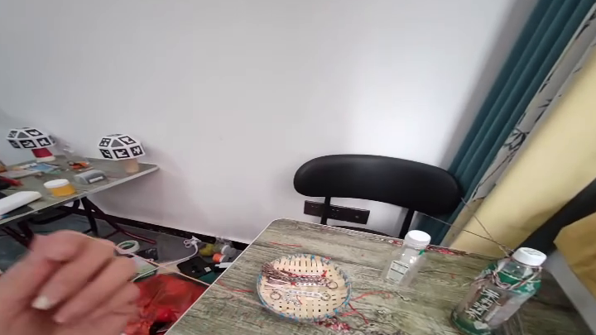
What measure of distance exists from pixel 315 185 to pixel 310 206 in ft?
0.828

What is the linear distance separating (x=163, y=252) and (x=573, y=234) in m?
1.644

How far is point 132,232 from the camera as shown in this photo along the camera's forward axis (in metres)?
1.519

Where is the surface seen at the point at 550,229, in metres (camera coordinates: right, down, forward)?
(0.559, 0.182, 0.550)

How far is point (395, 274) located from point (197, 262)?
105.2cm

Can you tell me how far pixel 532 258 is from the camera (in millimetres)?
324

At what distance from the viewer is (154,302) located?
0.947 metres

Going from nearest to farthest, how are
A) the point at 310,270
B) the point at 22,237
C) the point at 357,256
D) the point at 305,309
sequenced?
the point at 305,309 → the point at 310,270 → the point at 357,256 → the point at 22,237

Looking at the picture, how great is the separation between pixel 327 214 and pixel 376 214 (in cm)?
19.1

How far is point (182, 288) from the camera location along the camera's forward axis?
1.050 metres

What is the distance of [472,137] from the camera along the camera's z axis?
0.692m

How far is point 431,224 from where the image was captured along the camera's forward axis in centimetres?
81.6

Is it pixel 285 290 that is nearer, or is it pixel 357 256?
pixel 285 290

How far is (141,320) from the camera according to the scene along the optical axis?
838mm

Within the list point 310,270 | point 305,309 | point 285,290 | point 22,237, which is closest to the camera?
point 305,309

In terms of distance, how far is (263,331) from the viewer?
37.8 centimetres

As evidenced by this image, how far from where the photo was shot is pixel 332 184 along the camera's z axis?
0.849 metres

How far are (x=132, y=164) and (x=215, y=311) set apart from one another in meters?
1.026

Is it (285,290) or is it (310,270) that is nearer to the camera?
(285,290)

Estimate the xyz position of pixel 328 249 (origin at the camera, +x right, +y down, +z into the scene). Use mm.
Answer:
(78, 269, 611)

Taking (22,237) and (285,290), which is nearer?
(285,290)

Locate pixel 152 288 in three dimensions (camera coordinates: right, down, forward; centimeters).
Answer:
(-63.2, 68.8, 101.2)

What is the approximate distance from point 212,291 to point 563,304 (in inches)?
28.59
